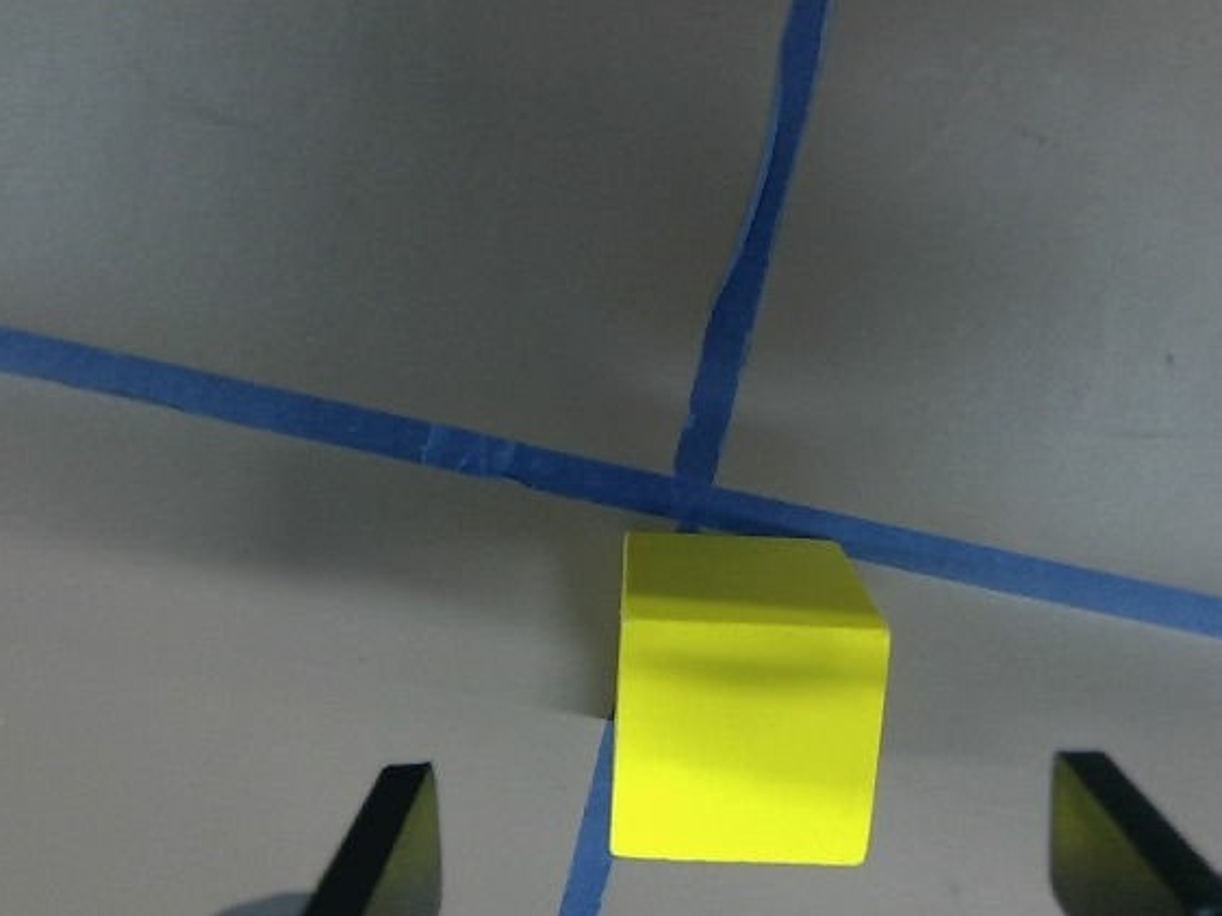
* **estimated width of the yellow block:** 5 cm
